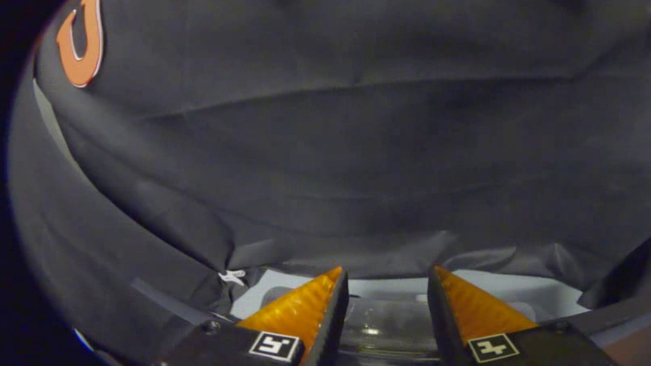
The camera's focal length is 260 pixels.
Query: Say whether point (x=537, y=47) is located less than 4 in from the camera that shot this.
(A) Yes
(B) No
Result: (B) No
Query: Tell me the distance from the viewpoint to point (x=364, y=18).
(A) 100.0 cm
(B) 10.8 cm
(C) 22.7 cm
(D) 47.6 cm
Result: (C) 22.7 cm
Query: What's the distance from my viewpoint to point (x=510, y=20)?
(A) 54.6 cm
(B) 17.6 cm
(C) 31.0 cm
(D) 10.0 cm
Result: (B) 17.6 cm
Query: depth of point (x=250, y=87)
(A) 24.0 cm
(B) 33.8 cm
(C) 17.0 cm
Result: (B) 33.8 cm
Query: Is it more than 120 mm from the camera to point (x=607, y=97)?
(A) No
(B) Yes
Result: (B) Yes
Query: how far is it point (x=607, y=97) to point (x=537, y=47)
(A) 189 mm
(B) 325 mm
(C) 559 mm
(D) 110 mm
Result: (A) 189 mm
